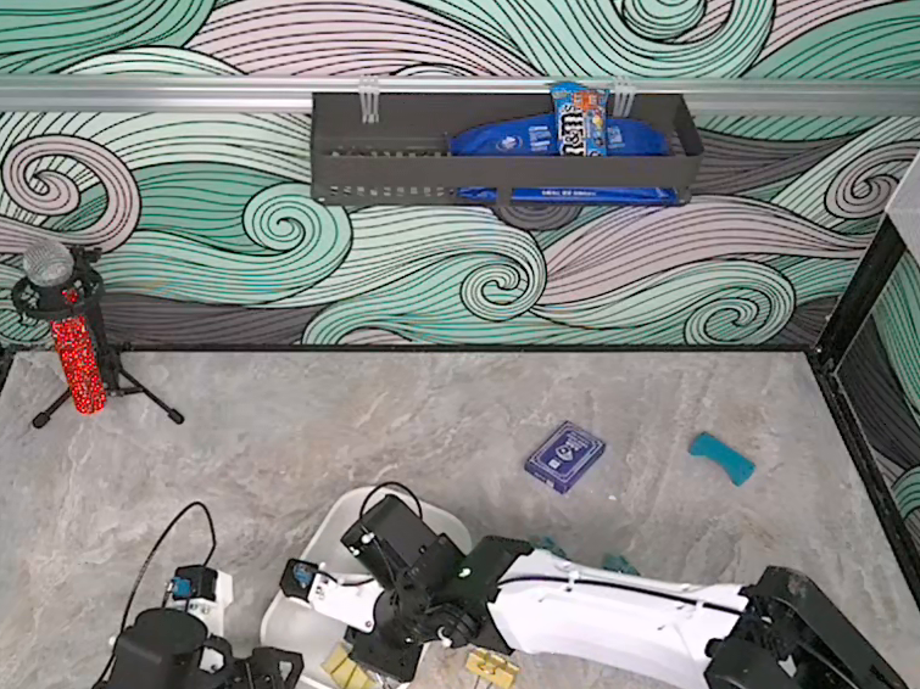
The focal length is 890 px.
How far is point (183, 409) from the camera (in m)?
1.167
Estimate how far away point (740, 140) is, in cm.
103.0
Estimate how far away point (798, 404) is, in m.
1.185
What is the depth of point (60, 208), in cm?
111.1
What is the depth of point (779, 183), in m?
1.087
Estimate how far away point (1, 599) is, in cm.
99.1
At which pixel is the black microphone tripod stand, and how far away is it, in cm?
(78, 298), 95.5 cm
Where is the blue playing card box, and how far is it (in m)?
(561, 459), 1.090 m
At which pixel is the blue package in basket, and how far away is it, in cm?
(583, 124), 91.8 cm
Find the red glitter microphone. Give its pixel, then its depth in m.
(83, 376), 1.047 m
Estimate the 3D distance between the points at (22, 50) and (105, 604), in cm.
61.2
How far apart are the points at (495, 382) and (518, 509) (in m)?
0.209
